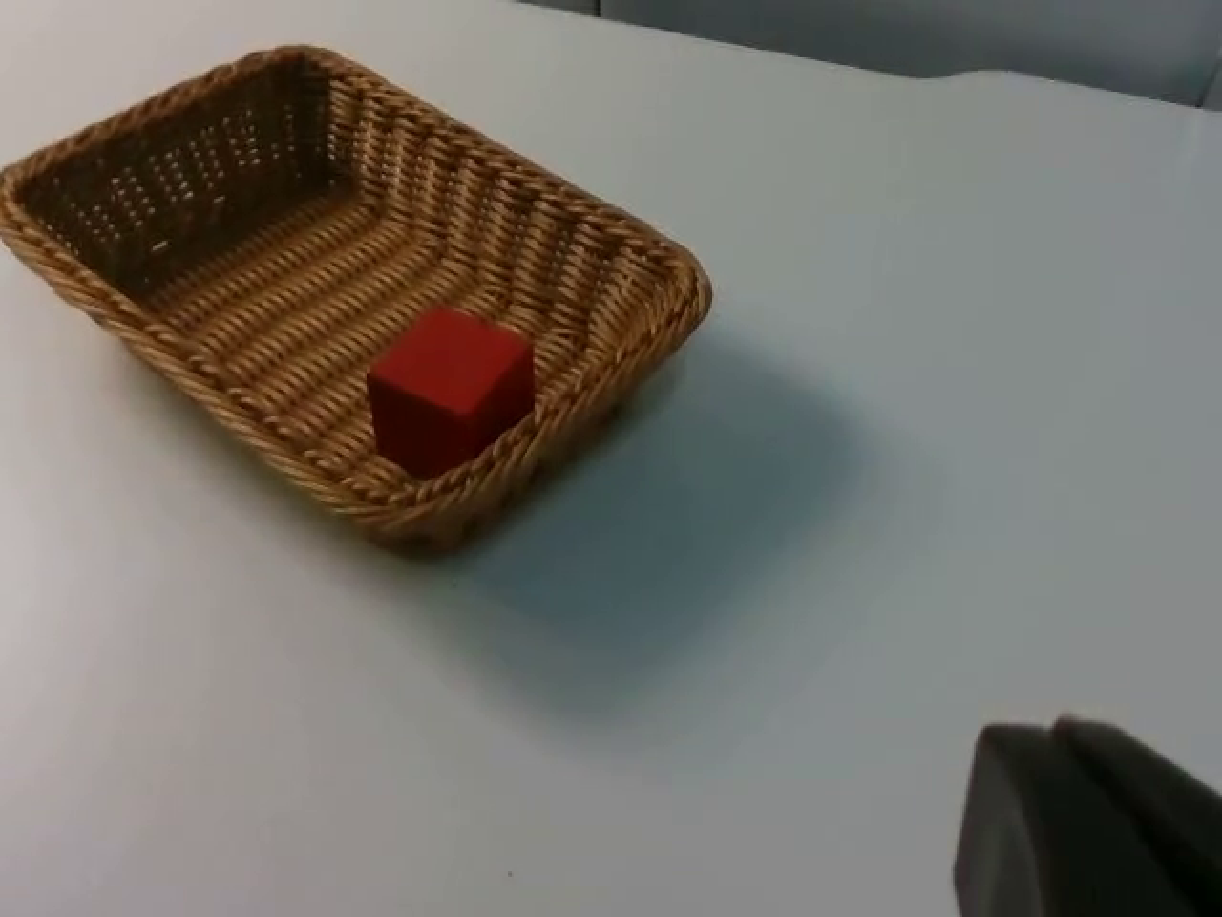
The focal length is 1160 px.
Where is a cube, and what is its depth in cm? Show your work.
Location: (453, 388)
Endpoints: (383, 456), (507, 331)
Size in pixels = sqrt((507 - 383)**2 + (456 - 331)**2) = 176 px
True size ~ 7.6 cm
Distance = focal length * true size / size in pixels = 1160 * 7.6 / 176 = 50.1 cm
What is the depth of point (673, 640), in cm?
45.4
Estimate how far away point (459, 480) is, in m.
0.419
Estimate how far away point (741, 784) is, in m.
0.415
